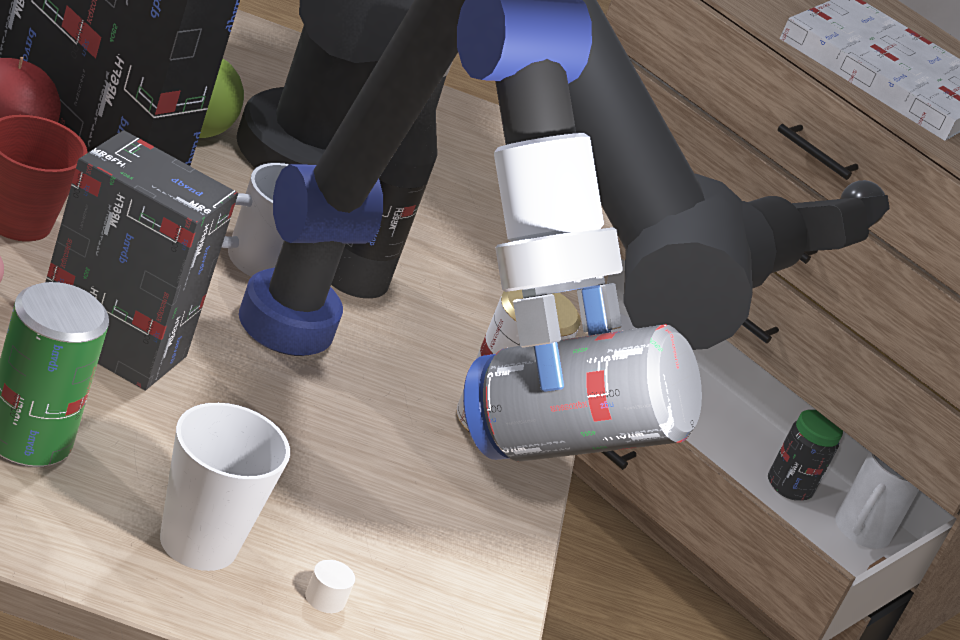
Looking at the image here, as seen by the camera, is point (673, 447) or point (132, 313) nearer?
point (132, 313)

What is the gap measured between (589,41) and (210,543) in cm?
43.4

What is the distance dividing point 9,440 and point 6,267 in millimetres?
241

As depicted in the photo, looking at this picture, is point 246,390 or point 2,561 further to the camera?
point 246,390

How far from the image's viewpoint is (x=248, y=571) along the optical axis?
1.627 meters

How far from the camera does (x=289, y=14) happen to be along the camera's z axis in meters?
3.791

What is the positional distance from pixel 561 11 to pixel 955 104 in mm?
1333

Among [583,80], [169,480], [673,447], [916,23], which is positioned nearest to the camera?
[169,480]

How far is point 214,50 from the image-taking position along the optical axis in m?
1.903

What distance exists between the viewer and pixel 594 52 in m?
1.896

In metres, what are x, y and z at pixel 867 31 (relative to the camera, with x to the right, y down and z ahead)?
(0.474, -0.353, 2.815)

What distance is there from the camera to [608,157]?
6.189ft

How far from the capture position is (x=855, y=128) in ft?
8.881

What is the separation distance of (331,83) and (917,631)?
128.7 centimetres

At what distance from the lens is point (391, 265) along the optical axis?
1.947m

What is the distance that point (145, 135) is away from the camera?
1.916 meters

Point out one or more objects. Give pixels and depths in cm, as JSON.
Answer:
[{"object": "jar", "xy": [593, 399], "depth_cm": 146.6}, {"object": "cylinder", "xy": [330, 586], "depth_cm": 160.6}]

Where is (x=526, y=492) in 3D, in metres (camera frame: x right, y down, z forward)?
(0.037, 0.136, 1.807)
